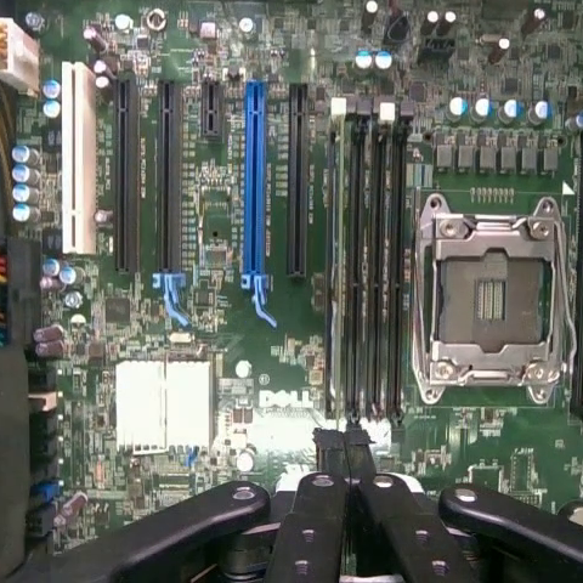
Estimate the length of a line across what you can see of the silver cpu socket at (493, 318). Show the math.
Actual span ≈ 8.4 cm
Edges: (493, 215), (493, 385)
Span in pixels = 385 - 215 = 170 px
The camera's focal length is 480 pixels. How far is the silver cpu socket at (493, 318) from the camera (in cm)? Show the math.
Depth = focal length · actual span / span in pixels = 480 · 8.4 / 170 = 23.7 cm
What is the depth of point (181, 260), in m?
0.234
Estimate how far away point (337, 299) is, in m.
0.235
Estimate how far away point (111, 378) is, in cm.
23.5
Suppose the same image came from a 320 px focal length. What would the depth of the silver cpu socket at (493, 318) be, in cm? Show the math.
Depth = focal length · actual span / span in pixels = 320 · 8.4 / 170 = 15.8 cm
